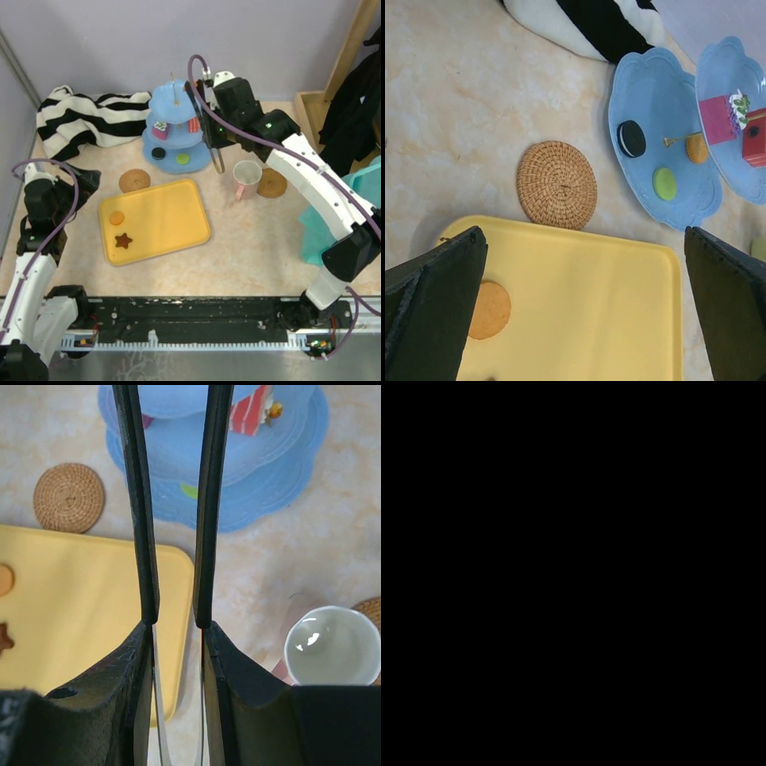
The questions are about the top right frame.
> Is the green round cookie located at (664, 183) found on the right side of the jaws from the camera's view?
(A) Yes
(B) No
A
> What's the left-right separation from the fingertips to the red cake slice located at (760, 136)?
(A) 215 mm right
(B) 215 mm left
A
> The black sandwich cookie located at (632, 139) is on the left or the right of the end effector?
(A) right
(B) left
A
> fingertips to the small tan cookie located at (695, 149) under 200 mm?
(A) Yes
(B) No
B
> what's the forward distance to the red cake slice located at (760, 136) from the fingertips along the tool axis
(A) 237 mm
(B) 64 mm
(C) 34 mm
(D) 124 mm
A
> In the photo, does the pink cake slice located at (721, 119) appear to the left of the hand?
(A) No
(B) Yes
A
